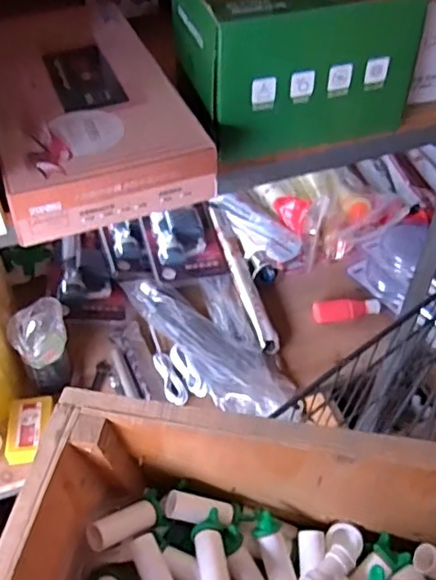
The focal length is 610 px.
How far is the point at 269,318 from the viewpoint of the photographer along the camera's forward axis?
106.2 centimetres

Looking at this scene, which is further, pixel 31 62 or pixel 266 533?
pixel 31 62

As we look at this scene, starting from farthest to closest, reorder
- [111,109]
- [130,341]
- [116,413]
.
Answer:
[130,341] → [111,109] → [116,413]

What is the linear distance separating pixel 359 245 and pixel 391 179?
0.223 metres

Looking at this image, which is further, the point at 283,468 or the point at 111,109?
the point at 111,109

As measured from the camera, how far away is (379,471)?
422 millimetres

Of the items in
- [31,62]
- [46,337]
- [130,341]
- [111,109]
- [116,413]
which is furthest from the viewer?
[130,341]

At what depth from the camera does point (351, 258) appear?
3.896 ft

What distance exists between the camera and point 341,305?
43.77 inches

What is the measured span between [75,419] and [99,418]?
0.019 meters

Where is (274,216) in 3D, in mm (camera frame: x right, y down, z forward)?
(108, -140, 1171)

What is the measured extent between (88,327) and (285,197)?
0.436 m

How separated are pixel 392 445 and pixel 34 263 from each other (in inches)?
33.56

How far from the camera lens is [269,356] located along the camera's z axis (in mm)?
1028

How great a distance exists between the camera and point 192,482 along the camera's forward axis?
1.764 feet

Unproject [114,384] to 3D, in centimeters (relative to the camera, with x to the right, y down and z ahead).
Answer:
(-17.1, 15.6, 99.6)

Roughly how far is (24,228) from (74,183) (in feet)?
0.189

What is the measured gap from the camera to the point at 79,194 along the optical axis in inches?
20.19

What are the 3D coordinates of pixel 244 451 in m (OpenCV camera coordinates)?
(0.019, 0.120, 0.452)

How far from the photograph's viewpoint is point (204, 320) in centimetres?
107.0

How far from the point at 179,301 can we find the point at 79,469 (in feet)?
2.064

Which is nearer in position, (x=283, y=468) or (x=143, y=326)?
(x=283, y=468)

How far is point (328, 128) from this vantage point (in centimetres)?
62.5
